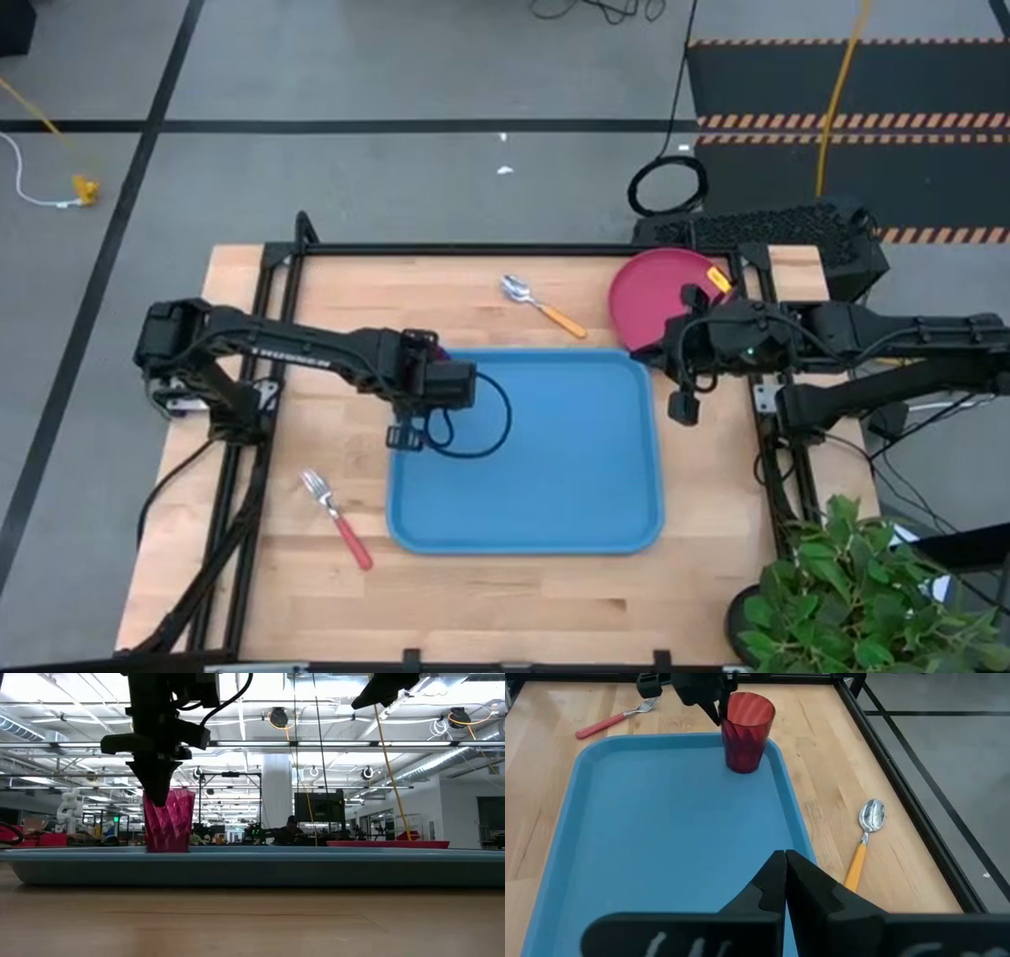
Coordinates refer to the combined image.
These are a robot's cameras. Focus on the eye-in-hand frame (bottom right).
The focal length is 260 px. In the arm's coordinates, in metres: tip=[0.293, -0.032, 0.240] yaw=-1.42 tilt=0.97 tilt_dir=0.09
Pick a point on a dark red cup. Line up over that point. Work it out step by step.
Dark red cup: pixel (745, 731)
Going straight down, the gripper lands at: (749, 946)
Gap right in the image ≈ -0.019 m
Gap up in the image ≈ 0.263 m
Image right, in the arm's axes = (cos(yaw), sin(yaw)) = (cos(-1.42), sin(-1.42)) = (0.150, -0.989)
Image up, in the arm's axes = (-sin(yaw), cos(yaw)) = (0.989, 0.150)
Move = gap right × image right + gap up × image up = -0.019 × (0.150, -0.989) + 0.263 × (0.989, 0.150) = (0.257, 0.058) m
New position = tip + move = (0.293, -0.032) + (0.257, 0.058) = (0.550, 0.026) m
Length of the move = √(0.257² + 0.058²) = 0.263 m
Lined up to begin with (within 0.02 m)? 0.263 ≥ 0.02, so no
